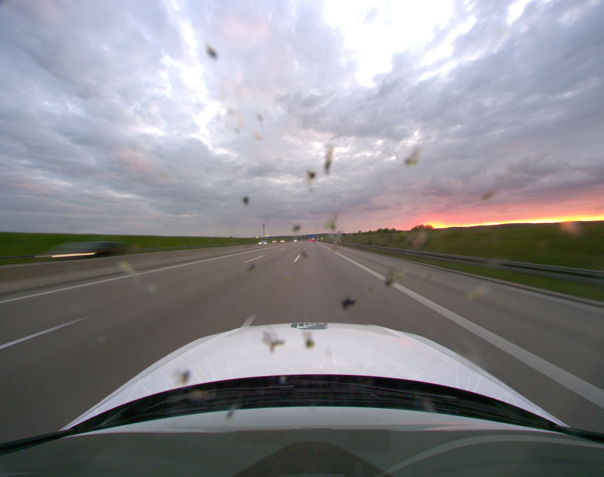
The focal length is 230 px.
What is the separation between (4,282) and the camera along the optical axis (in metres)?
7.04

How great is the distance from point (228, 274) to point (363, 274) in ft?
19.3

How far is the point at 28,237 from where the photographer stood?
90.3ft

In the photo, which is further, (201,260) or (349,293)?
(201,260)

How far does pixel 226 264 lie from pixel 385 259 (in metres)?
10.4

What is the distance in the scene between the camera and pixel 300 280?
8.12 m

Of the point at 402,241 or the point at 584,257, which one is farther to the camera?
the point at 402,241

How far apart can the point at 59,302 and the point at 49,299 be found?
73cm

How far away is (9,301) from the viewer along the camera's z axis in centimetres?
608

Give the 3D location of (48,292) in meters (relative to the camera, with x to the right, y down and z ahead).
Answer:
(-8.01, 1.70, 7.01)

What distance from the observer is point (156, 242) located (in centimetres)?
4807

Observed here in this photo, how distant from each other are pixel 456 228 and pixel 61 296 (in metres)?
20.3

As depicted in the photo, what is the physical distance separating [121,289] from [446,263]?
1361 cm

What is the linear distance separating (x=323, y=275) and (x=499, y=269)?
21.3ft

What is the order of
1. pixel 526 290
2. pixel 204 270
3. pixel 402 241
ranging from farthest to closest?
pixel 402 241, pixel 204 270, pixel 526 290

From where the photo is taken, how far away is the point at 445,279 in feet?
25.5

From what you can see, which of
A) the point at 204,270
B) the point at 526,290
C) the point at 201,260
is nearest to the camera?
the point at 526,290

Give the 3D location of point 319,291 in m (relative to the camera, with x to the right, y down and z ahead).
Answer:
(0.37, 1.52, 6.35)

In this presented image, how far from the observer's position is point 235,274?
990cm

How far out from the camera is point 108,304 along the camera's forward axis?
5.52 m

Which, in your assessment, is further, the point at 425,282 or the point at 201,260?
the point at 201,260

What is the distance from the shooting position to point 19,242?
26070mm

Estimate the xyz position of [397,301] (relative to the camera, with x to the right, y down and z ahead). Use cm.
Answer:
(215, 149, 533)
